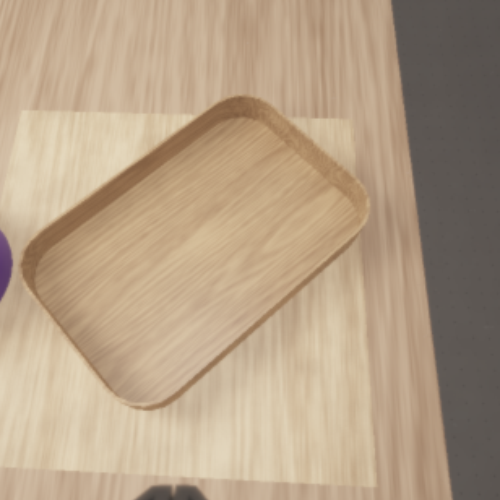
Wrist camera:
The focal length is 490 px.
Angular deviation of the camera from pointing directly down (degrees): 24
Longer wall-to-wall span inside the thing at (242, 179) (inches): 11.4
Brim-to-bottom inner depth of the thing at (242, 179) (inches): 1.3
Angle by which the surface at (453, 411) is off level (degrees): 0
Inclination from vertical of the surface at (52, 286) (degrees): 90
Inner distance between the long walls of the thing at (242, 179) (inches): 7.4
